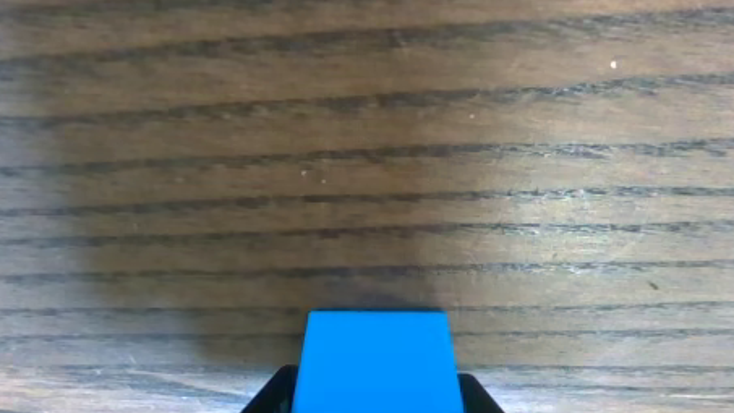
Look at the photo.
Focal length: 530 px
Q1. Compared with point (517,373), is the small blue cube at (376,366) farther from the camera?
A1. no

Q2. Compared with point (647,73), is point (704,378) farther from the camera?
A2. yes

Q3. Camera distance of the brown wooden table at (668,133)?
A3. 8.7 centimeters

Q4. Range to point (282,76)?
A4. 8.3 centimeters

